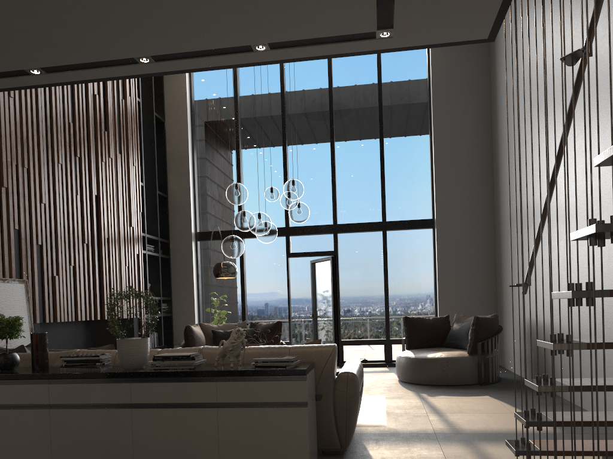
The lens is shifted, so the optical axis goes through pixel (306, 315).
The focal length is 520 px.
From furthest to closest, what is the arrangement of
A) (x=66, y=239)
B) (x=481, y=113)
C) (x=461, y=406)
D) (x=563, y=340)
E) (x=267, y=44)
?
1. (x=481, y=113)
2. (x=66, y=239)
3. (x=461, y=406)
4. (x=267, y=44)
5. (x=563, y=340)

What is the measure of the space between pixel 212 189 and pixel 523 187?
5.37 m

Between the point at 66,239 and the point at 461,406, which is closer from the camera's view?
the point at 461,406

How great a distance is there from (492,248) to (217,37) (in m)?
6.76

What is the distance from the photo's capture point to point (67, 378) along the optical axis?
3438 millimetres

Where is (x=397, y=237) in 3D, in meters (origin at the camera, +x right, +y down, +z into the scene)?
(1.60, -1.35, 9.18)

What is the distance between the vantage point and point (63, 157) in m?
6.07

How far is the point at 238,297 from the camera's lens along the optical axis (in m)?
9.60

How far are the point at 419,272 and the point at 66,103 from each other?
5.91m

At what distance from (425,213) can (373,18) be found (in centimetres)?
647

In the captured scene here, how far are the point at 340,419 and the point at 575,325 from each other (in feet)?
9.76

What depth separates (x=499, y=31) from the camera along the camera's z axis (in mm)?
7957

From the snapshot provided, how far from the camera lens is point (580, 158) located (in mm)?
4959

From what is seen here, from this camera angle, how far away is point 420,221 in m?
9.01

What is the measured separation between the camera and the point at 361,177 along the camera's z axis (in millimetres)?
9248

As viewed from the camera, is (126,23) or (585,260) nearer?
(126,23)

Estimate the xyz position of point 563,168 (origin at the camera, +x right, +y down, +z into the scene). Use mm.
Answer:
(2658, -1520, 5430)

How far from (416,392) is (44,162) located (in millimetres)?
4972

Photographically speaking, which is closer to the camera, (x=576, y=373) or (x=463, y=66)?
(x=576, y=373)

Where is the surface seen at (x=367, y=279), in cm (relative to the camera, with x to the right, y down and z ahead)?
(107, -62, 927)

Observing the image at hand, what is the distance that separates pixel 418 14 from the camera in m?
2.84

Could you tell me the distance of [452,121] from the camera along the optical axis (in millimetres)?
8746

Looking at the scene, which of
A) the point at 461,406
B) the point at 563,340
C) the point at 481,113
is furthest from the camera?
the point at 481,113
